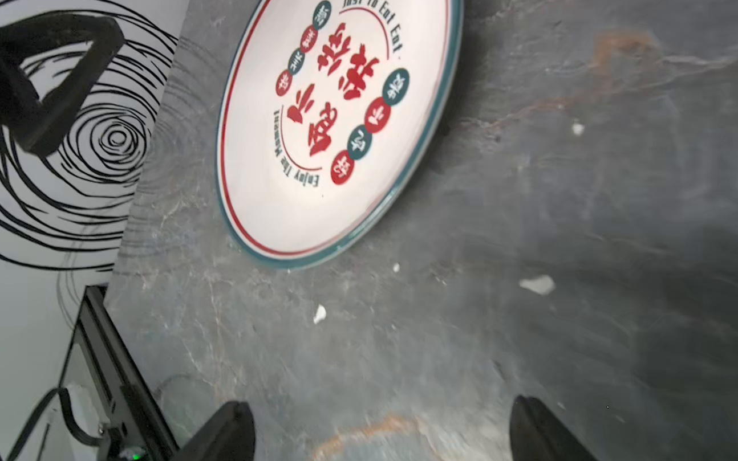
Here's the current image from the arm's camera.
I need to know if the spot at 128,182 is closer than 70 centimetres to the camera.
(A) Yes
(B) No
A
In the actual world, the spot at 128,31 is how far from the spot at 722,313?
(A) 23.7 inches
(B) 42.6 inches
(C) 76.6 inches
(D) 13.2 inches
A
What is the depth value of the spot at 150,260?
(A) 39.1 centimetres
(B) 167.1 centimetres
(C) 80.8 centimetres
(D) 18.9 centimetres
A
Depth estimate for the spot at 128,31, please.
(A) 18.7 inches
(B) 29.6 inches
A
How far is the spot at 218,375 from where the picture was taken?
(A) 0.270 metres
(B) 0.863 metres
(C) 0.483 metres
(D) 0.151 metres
A
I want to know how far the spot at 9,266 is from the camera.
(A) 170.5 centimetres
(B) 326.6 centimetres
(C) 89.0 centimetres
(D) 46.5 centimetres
D
